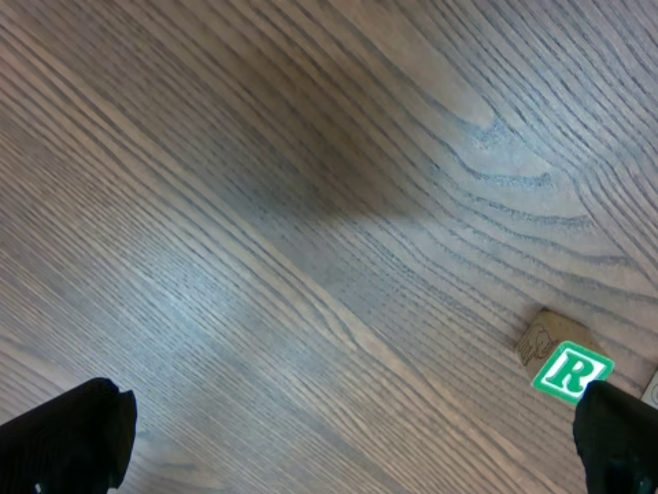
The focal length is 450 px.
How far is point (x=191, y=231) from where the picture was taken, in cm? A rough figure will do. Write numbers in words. Twenty-four centimetres.
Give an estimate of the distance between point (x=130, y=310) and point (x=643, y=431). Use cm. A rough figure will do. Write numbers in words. Twenty-six centimetres.
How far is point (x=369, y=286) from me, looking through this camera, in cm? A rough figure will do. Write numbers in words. Twenty-four centimetres.
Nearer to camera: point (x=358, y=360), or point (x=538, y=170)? Point (x=538, y=170).
